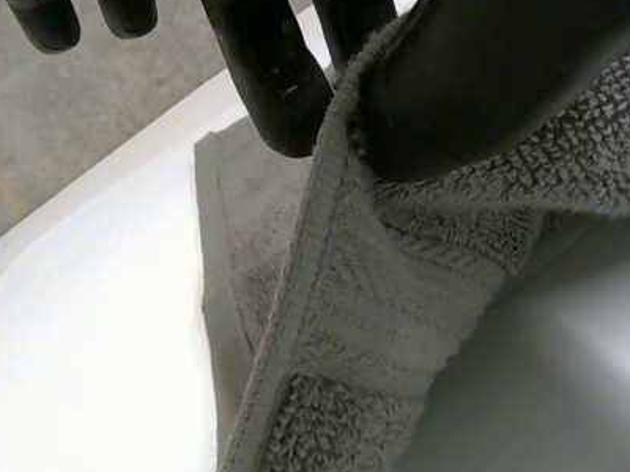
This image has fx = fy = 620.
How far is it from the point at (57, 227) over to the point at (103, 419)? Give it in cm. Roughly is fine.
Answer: 29 cm
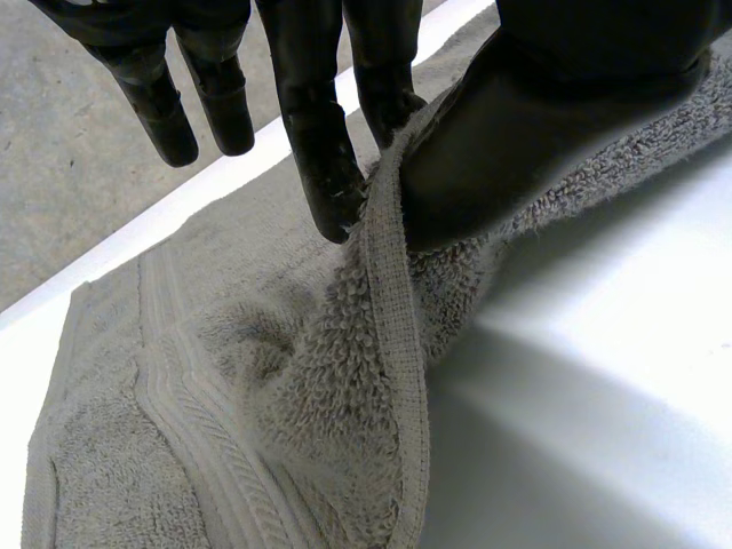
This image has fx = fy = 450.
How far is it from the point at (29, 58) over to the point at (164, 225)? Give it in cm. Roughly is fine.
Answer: 25 cm
